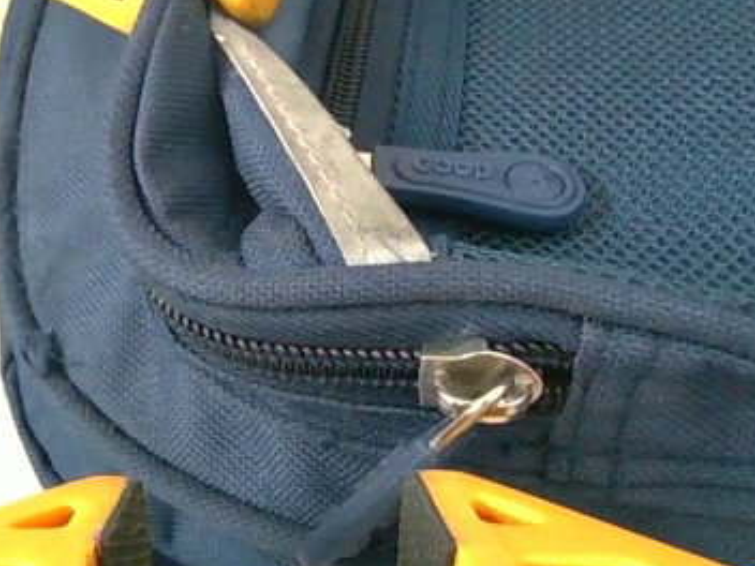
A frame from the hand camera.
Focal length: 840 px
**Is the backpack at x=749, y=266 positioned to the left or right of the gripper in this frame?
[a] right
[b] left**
[a]

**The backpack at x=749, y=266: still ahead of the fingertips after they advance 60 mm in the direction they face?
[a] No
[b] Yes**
[a]

